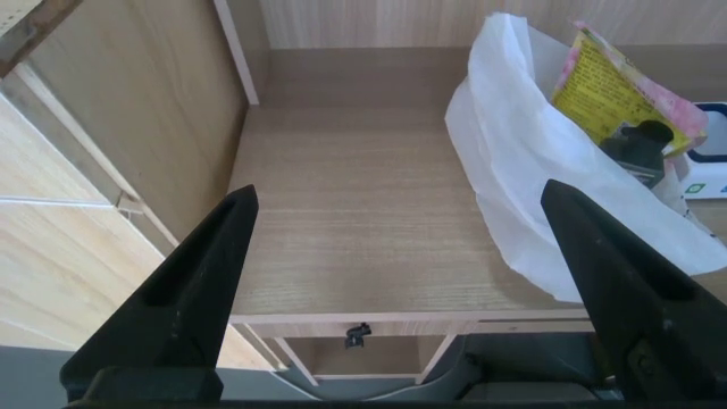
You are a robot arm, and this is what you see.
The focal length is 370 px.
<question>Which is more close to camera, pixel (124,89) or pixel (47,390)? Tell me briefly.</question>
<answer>That would be pixel (124,89).</answer>
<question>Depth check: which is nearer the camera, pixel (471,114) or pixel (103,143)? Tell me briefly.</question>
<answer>Should be pixel (103,143).</answer>
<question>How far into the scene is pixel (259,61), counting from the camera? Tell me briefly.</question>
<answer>It's about 22.4 in away.</answer>
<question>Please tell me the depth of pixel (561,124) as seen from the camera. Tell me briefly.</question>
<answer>Somewhere near 14.2 in.</answer>
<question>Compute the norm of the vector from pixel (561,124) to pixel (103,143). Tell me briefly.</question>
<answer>About 16.2 in.</answer>
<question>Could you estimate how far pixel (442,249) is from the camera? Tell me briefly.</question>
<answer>Its depth is about 17.1 in.</answer>
